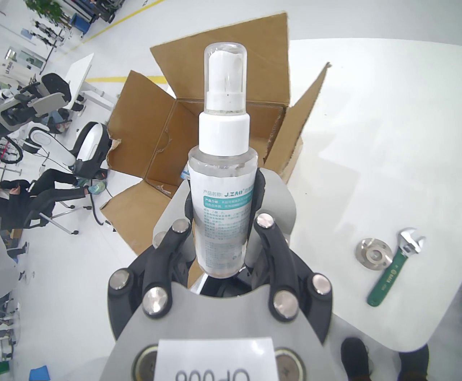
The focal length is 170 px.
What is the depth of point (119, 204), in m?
0.379
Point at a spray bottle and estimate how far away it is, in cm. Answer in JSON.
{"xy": [223, 164], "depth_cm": 8.7}
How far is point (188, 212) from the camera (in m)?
0.103
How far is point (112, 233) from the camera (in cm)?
183.9
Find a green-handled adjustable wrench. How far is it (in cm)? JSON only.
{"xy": [377, 298], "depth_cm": 27.8}
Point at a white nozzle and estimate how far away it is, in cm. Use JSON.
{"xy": [225, 66], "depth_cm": 7.6}
